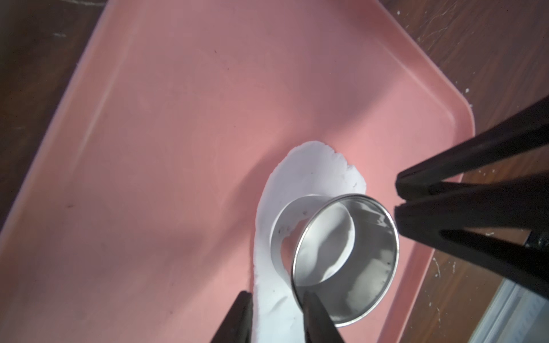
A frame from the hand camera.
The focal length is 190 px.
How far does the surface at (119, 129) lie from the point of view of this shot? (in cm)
About 10.6cm.

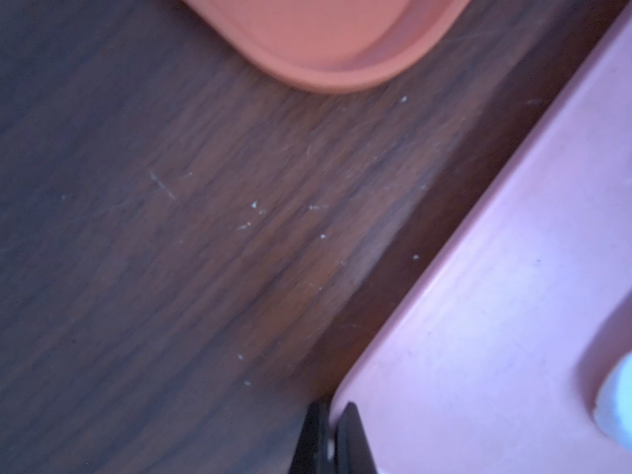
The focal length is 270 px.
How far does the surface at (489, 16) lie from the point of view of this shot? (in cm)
About 7.0cm.

